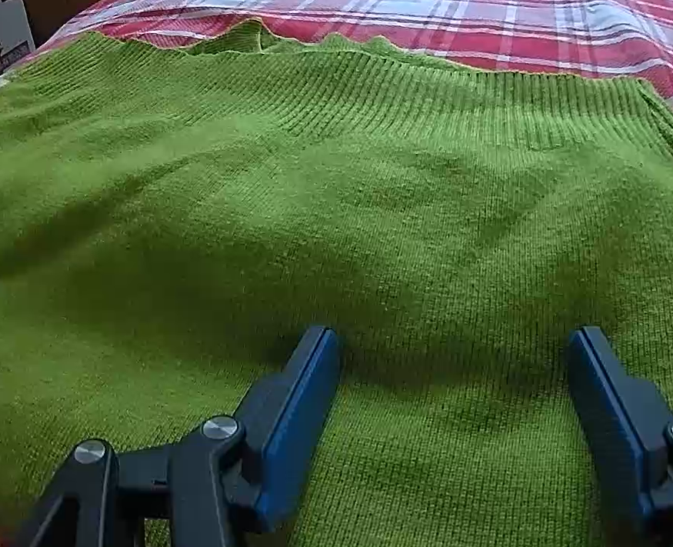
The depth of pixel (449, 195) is 0.146 m.
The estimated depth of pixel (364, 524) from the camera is 0.091 m.
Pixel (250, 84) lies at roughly 0.233 m from the camera.
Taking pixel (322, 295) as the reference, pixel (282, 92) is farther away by 0.094 m.
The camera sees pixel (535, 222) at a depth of 0.129 m.
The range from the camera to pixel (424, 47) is 0.261 m.
